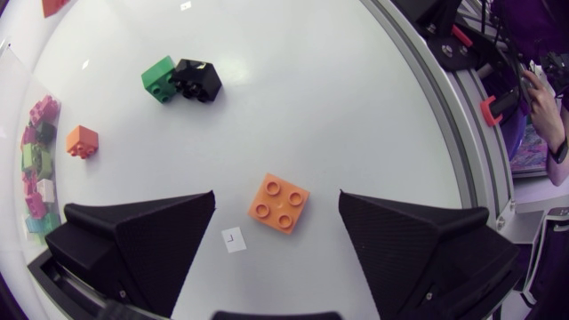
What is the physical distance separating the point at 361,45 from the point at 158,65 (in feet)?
0.648

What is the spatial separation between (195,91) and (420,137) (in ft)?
0.664

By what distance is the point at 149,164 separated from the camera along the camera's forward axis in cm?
15.4

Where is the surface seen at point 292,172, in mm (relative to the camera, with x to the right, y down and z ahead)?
(13, 21, 150)

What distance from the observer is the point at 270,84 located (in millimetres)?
169

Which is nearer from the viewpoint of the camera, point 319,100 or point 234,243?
point 234,243

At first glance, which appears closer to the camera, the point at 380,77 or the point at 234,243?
the point at 234,243

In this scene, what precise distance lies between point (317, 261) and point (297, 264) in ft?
0.052

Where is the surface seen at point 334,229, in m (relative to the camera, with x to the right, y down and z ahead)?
(0.044, 0.064, 0.139)

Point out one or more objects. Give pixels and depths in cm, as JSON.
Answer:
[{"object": "flat orange brick", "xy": [279, 204], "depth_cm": 12.7}]

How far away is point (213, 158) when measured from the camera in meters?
0.154

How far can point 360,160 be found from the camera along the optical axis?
0.497 ft

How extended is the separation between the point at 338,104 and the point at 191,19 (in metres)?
0.200

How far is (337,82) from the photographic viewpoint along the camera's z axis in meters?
0.169

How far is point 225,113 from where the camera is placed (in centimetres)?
16.3

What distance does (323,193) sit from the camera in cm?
14.6

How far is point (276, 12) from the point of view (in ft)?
0.635

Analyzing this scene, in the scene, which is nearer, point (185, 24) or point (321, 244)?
point (321, 244)
